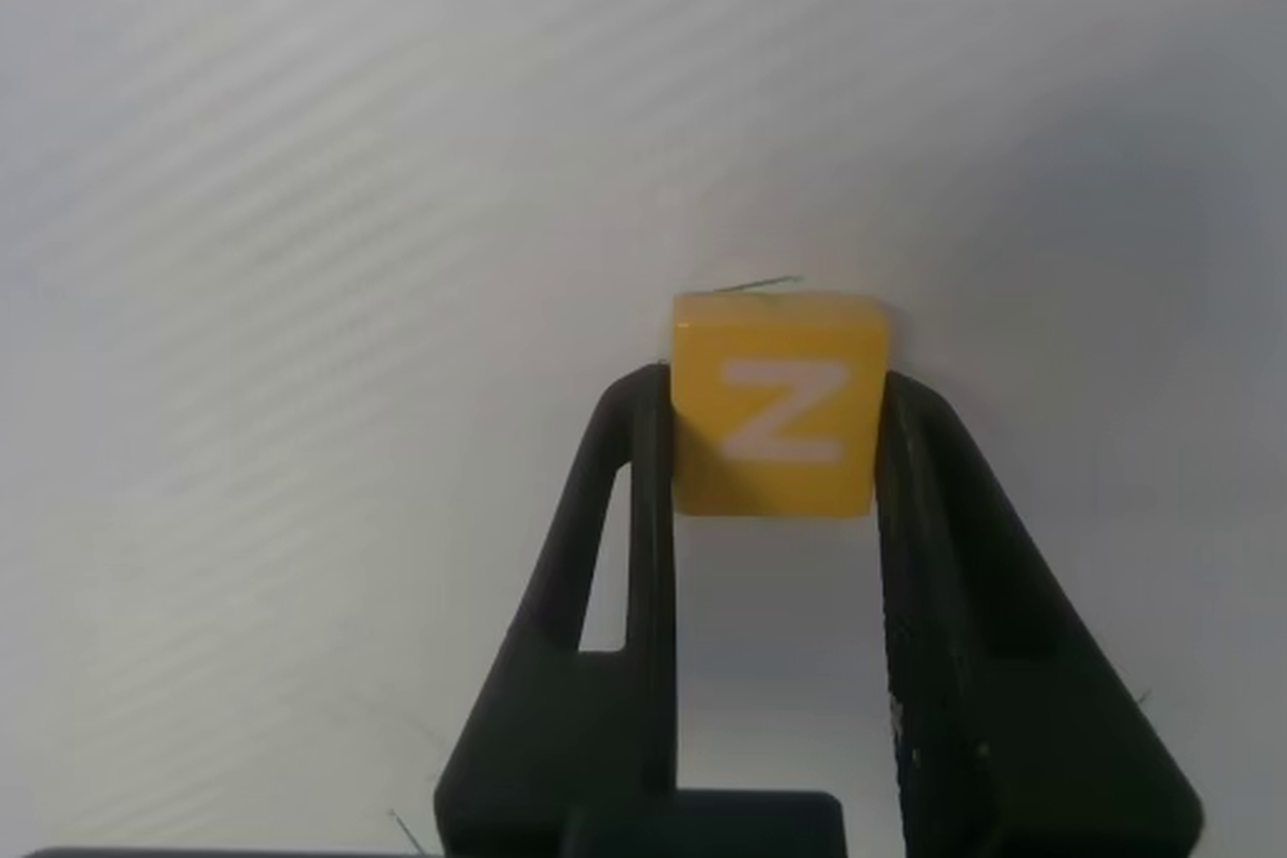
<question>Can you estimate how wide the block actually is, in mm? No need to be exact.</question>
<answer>Approx. 29 mm</answer>
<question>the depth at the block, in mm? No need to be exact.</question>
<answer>Approx. 112 mm</answer>
